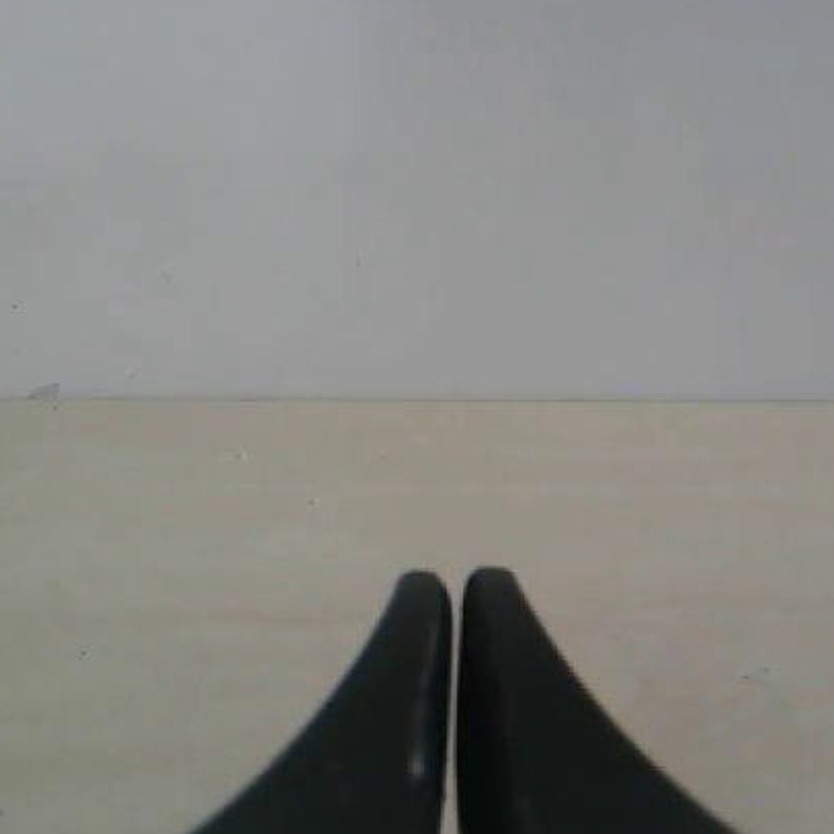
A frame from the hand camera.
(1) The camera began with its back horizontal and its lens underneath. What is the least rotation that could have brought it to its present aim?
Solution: about 65°
